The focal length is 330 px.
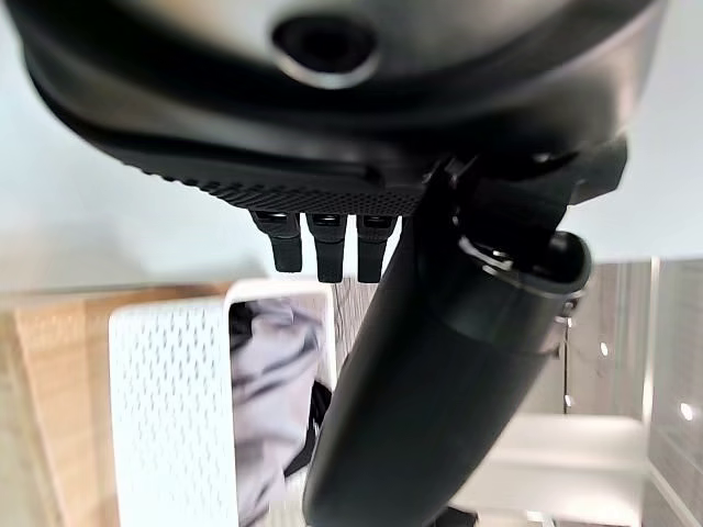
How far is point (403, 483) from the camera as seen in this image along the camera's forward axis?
0.082 metres

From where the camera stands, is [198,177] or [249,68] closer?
[249,68]

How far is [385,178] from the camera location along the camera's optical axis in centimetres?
6.3

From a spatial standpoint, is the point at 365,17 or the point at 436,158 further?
the point at 436,158

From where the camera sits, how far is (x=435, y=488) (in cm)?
8.2

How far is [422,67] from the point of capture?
1.70 inches

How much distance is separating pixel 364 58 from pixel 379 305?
0.048m

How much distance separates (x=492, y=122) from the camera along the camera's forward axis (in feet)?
0.167

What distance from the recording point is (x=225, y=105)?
1.94 inches

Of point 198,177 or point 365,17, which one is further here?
point 198,177

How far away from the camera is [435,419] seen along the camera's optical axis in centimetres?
7.4

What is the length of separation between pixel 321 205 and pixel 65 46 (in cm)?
5.2

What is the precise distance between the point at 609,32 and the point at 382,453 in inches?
3.49

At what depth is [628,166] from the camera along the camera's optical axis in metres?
0.280

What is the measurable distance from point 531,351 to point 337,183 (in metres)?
0.051

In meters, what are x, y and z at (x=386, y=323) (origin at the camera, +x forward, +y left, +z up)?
(0.073, -0.004, -0.010)

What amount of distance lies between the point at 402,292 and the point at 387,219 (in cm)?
4.9

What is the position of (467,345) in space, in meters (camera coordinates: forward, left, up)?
(0.065, -0.020, -0.013)

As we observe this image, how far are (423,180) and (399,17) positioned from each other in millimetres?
29

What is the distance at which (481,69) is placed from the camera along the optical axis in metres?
0.044

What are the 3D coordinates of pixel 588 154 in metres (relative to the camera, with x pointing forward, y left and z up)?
(0.060, -0.040, 0.022)
